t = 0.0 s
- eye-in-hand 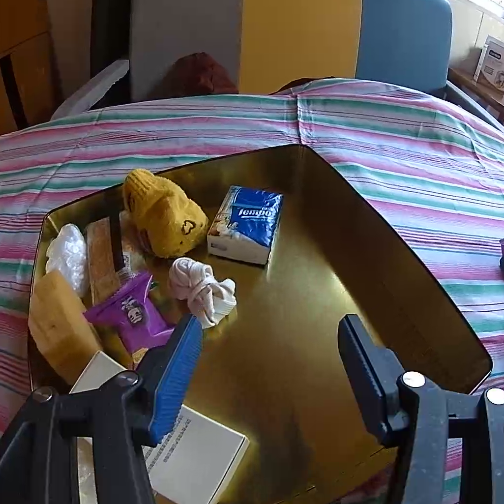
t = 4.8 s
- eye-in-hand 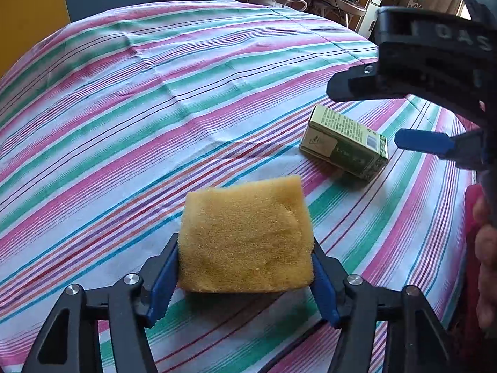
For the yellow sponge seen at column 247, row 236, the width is 6.7 centimetres.
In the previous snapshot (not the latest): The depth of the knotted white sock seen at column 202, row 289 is 20.4 centimetres.
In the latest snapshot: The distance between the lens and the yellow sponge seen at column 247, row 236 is 9.8 centimetres.
